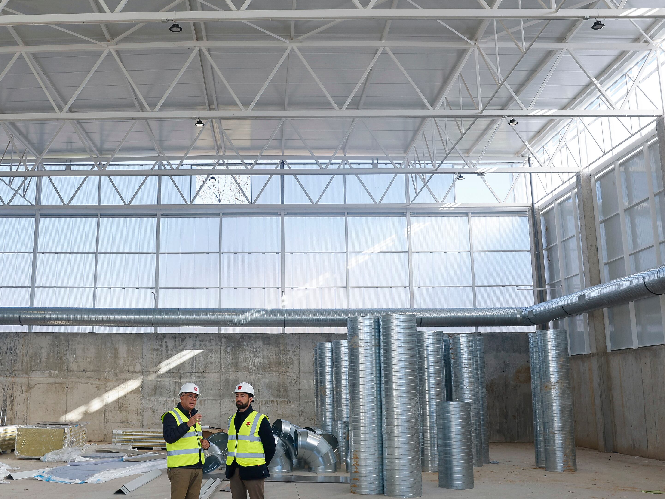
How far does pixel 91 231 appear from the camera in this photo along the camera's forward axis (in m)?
29.4

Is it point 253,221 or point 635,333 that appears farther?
point 253,221

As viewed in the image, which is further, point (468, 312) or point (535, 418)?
point (468, 312)

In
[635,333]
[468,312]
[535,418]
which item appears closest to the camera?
[535,418]

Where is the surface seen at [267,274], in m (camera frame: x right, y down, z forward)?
(-2.71, 1.03, 29.81)

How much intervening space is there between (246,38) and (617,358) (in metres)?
15.6

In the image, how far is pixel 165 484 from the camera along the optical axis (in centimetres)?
1588

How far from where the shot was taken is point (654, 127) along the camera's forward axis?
910 inches

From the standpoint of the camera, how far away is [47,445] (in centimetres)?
2014

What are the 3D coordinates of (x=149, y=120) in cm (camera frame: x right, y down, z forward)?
(-603, -426, 2336)

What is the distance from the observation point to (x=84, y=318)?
26.7m

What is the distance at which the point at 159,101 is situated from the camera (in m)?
22.2

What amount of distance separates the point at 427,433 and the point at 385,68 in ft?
35.6

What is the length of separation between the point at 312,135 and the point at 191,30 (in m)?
9.34

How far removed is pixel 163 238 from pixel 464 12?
18.6 meters

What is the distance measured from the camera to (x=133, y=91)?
75.3ft

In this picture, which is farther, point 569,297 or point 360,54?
point 569,297

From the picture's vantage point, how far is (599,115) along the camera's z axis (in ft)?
68.1

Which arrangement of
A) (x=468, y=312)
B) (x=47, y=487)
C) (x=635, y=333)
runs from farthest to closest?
(x=468, y=312) > (x=635, y=333) > (x=47, y=487)

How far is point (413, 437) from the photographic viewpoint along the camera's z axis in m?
14.4

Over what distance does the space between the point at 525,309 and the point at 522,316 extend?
11.3 inches

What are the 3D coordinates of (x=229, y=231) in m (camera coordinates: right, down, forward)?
(-4.28, -0.75, 30.02)

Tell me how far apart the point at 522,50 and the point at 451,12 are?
5.04 meters
